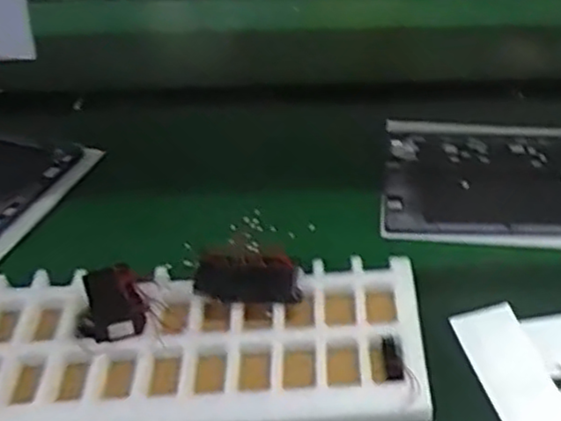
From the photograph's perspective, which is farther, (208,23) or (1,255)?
(208,23)

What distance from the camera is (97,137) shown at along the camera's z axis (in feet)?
2.973

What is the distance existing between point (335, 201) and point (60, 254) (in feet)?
0.897

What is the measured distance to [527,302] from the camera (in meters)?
0.599

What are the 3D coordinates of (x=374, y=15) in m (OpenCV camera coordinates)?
(0.164, -0.338, 1.159)

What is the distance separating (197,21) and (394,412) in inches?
31.94

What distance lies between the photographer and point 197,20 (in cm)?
114.4

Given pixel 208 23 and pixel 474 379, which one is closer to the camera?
pixel 474 379

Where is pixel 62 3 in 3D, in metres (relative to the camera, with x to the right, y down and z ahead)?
(-0.324, -0.314, 1.059)

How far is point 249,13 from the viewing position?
1.145 meters

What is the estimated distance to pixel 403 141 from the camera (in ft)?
2.572

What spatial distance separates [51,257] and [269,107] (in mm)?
365

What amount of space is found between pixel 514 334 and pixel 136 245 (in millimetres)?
385

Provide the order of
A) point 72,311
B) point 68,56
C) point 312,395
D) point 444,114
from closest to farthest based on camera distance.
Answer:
point 312,395, point 72,311, point 444,114, point 68,56

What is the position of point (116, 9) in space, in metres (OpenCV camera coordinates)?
(-0.255, -0.320, 1.104)

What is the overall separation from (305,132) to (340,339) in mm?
431

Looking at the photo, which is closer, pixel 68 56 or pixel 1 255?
pixel 1 255

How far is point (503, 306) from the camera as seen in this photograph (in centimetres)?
59.2

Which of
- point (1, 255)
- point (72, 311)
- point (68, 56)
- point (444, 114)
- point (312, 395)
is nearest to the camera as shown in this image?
point (312, 395)

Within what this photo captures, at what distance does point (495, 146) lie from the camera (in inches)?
30.62

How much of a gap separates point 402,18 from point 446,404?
802 millimetres

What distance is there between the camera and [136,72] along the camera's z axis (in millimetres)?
1160

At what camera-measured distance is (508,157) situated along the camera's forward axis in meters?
0.761
